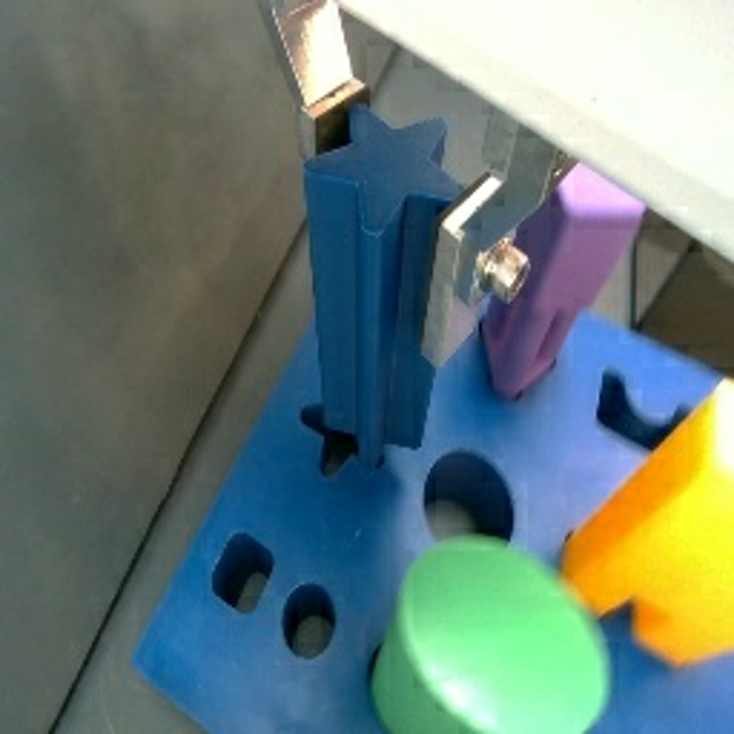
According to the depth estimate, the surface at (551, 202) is 160 mm from the camera.
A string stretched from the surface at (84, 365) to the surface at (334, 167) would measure 171 mm.
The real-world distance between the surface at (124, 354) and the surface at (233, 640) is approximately 131 mm.
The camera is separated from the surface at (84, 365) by 226 mm.
